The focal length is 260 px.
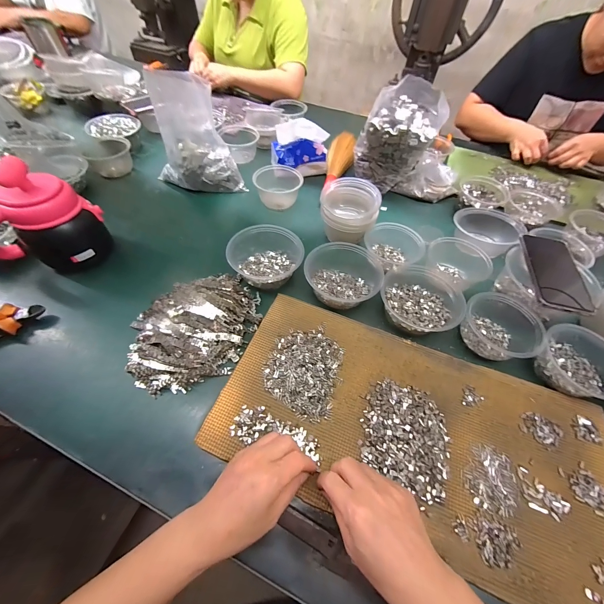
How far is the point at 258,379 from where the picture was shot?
1.266ft

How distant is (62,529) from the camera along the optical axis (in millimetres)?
816

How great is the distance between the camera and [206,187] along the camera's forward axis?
2.083ft

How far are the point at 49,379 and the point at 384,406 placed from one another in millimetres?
483

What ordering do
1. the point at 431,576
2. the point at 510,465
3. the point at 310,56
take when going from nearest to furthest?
the point at 431,576, the point at 510,465, the point at 310,56

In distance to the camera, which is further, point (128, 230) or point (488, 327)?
point (128, 230)

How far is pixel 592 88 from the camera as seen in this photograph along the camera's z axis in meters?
0.74

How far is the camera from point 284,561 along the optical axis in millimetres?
281

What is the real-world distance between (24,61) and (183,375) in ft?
3.75

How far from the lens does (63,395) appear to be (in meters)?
0.36

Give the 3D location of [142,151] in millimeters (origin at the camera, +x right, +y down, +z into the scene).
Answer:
(-461, -436, 754)

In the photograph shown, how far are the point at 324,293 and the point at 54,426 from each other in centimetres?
41.9

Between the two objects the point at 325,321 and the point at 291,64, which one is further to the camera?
the point at 291,64

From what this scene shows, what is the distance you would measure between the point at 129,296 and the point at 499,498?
0.65 meters

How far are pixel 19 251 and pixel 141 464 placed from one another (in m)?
0.43

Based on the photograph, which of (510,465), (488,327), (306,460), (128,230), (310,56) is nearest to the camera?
(306,460)

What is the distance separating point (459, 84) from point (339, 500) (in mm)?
1977

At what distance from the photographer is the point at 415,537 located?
0.23m

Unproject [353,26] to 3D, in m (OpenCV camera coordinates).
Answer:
(0.265, -1.426, 1.347)

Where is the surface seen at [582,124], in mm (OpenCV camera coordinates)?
(827, -524, 768)

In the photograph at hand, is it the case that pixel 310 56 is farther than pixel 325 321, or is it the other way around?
pixel 310 56

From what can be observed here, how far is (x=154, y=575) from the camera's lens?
0.23 m

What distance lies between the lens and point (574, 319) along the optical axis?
489 millimetres
